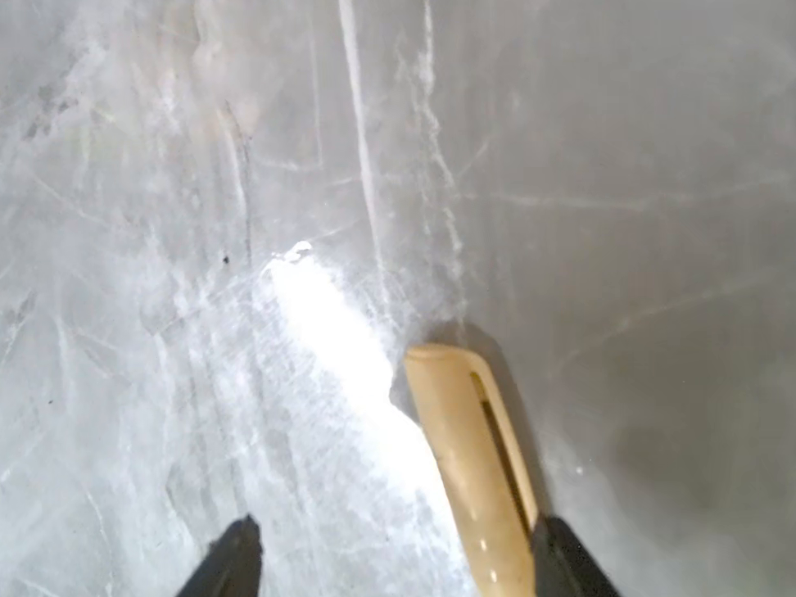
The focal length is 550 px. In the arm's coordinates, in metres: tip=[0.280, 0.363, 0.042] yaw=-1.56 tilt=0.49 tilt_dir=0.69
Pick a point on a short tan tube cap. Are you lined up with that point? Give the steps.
Short tan tube cap: pixel (476, 486)
Going straight down, the gripper lands at: (432, 473)
Error right in the image ≈ 0.011 m
Error up in the image ≈ 0.000 m
Image right, in the arm's axes = (cos(yaw), sin(yaw)) = (cos(-1.56), sin(-1.56)) = (0.011, -1.000)
Image up, in the arm's axes = (-sin(yaw), cos(yaw)) = (1.000, 0.011)
Move = error right * image right + error up * image up = 0.011 * (0.011, -1.000) + 0.000 * (1.000, 0.011) = (0.000, -0.011) m
Target = tip + move = (0.280, 0.363) + (0.000, -0.011) = (0.280, 0.352) m
Distance to move = sqrt(0.000^2 + (-0.011)^2) = 0.011 m
Lined up (within 0.02 m)? 0.011 < 0.02, so yes
